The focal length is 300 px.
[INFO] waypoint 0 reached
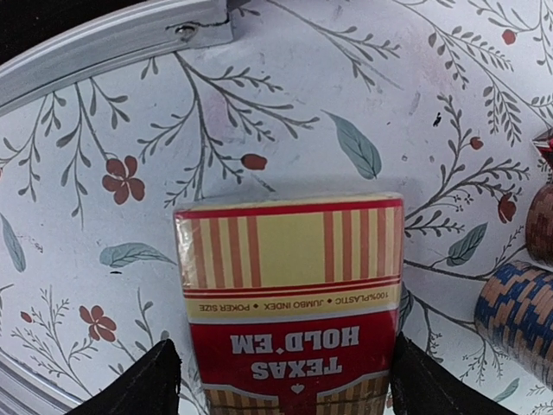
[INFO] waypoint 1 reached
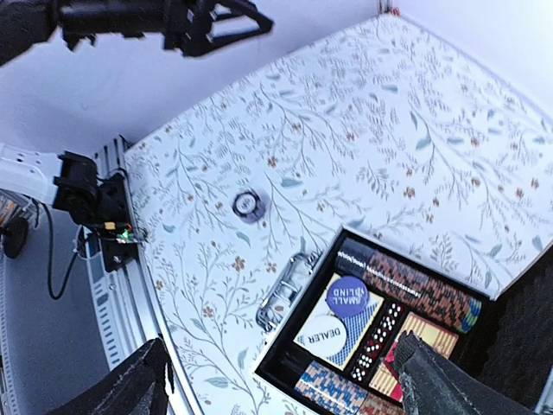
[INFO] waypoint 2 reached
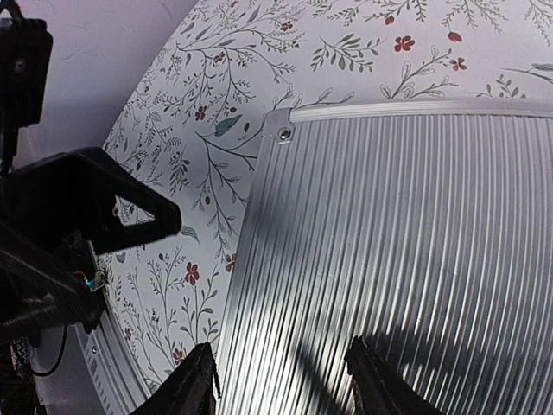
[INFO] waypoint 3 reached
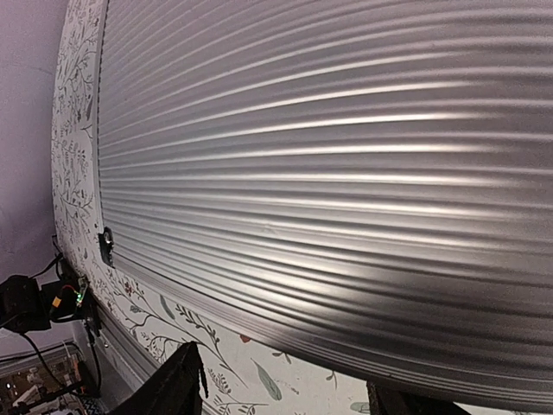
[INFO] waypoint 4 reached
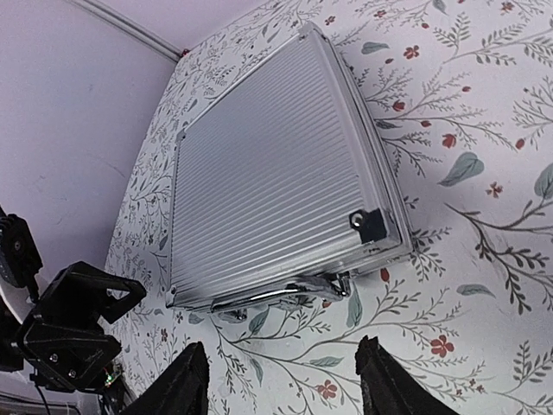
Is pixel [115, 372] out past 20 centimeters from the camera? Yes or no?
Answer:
Yes
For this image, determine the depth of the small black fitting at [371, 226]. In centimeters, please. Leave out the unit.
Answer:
13.8
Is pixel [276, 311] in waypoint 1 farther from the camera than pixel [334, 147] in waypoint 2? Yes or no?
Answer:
Yes
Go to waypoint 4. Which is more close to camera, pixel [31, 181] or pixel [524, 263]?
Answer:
pixel [524, 263]
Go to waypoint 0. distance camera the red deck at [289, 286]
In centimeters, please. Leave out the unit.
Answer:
8.0
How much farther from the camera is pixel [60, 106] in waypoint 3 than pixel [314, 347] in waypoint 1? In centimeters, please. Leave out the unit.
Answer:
10.4
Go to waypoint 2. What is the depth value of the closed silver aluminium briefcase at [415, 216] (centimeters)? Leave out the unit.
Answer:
9.6
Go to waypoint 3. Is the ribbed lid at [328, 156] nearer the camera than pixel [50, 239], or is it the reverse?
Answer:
ribbed lid at [328, 156]
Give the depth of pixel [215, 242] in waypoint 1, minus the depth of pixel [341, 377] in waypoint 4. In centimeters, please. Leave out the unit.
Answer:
22.8
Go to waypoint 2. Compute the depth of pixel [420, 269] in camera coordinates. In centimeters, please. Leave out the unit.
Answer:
9.0
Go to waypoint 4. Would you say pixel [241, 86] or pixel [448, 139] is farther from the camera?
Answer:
pixel [241, 86]
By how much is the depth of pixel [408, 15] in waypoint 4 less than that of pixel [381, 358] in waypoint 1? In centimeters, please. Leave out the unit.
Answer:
3.8
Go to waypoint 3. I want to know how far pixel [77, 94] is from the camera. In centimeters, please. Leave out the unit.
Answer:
32.4
